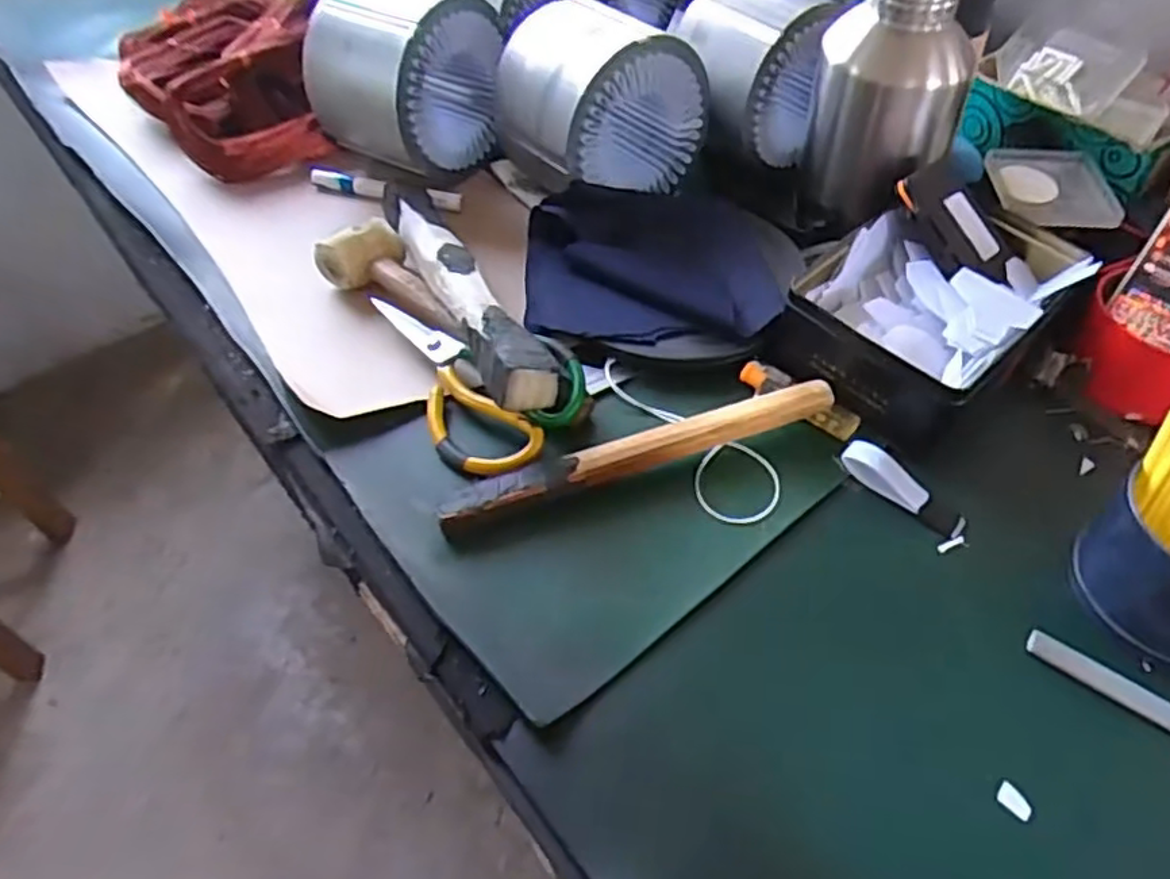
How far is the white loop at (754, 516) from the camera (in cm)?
48.7
